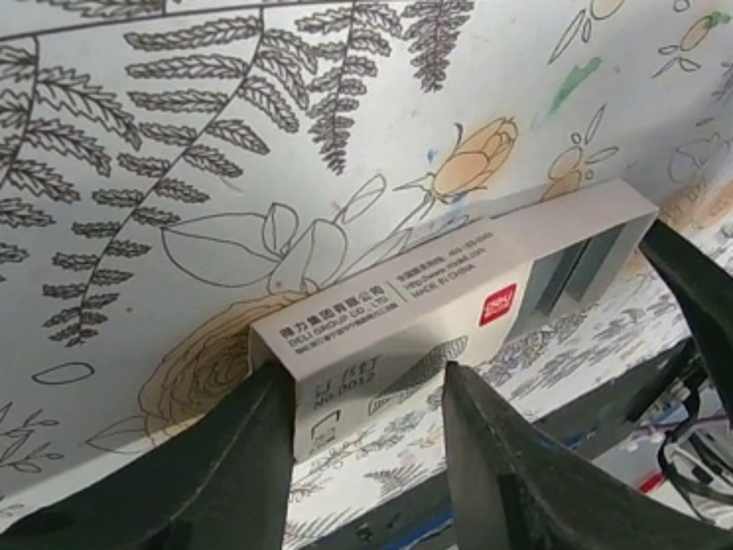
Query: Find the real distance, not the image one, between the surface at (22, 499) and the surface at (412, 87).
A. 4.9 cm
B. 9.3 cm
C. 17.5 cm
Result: B.
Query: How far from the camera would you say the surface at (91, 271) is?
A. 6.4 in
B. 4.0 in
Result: B.
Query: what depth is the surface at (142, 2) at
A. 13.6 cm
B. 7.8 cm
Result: B.
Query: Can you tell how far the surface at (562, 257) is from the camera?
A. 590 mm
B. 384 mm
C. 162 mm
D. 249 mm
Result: C.
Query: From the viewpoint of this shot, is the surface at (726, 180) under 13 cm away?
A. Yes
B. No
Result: B.
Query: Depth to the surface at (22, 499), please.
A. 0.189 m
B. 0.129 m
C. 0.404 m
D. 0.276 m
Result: B.
